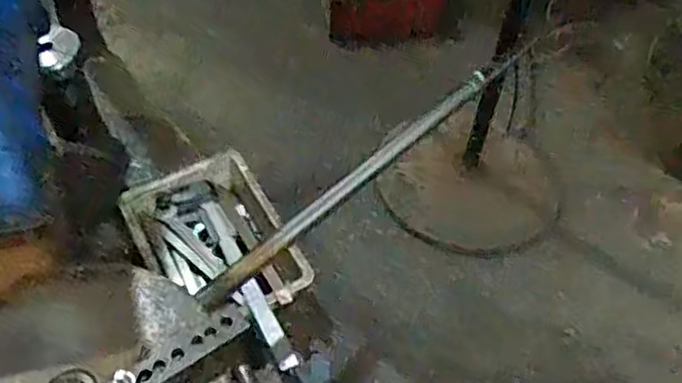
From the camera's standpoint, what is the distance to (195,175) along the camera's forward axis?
0.668m

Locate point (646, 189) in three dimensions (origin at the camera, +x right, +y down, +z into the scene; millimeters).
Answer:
(774, -4, 1701)

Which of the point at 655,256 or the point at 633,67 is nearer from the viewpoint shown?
the point at 655,256

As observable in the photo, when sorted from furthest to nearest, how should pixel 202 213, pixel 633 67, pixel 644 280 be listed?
pixel 633 67 > pixel 644 280 > pixel 202 213

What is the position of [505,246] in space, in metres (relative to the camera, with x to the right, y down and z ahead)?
(0.386, 0.128, 1.569)

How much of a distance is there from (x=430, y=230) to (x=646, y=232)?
52.7 centimetres

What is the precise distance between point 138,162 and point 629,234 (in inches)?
51.66

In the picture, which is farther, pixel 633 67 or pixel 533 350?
pixel 633 67

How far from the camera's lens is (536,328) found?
4.728 feet

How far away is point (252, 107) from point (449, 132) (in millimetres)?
737

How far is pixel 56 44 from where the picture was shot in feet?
2.259

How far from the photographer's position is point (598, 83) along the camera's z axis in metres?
1.858

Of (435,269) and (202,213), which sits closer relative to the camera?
(202,213)

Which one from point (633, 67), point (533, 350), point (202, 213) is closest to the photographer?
point (202, 213)

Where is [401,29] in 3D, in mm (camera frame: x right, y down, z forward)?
(189, -504, 2089)

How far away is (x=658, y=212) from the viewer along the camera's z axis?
64.88 inches

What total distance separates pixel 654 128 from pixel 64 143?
150.9cm

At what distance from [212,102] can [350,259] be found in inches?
28.76

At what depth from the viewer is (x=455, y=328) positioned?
155.5 cm

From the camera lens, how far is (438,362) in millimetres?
1548

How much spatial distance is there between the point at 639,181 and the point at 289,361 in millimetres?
1455

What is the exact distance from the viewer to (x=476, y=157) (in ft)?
5.395

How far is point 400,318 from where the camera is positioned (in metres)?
1.601
